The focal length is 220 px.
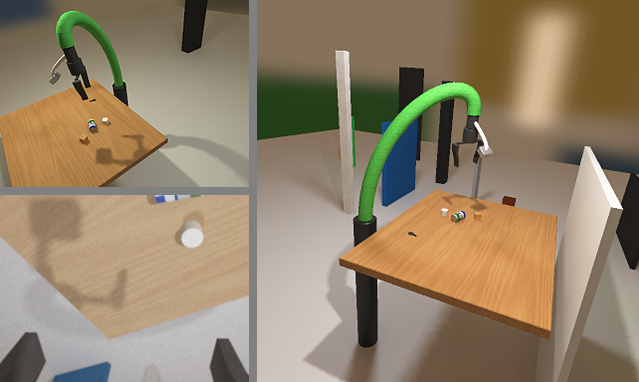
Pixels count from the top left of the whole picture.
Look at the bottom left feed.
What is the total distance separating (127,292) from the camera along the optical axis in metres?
0.419

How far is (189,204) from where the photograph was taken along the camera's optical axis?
11.54 inches

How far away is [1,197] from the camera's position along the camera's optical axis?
13.22 inches

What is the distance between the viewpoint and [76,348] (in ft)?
5.624

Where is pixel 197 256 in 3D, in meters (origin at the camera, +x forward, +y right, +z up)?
(0.343, 0.116, 0.051)

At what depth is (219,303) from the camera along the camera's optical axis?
40.1 cm

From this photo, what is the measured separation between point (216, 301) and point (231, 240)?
0.416 feet

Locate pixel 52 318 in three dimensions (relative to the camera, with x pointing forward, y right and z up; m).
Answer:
(1.522, -0.467, -0.199)

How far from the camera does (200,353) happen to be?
5.026 feet

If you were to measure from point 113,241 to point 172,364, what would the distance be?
152.2 cm

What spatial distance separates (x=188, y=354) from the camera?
1558 millimetres

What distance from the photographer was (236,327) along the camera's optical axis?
4.274ft
